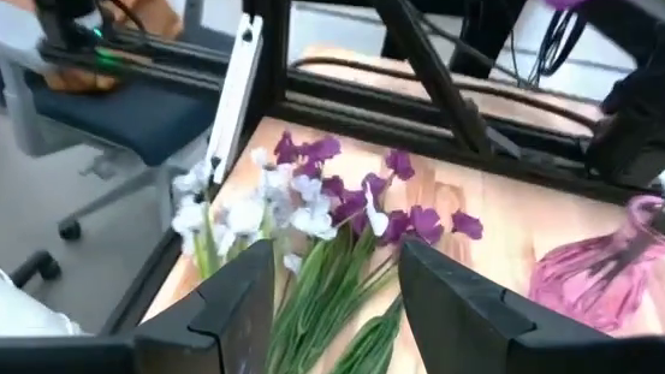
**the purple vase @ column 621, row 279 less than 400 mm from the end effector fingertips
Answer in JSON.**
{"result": true}

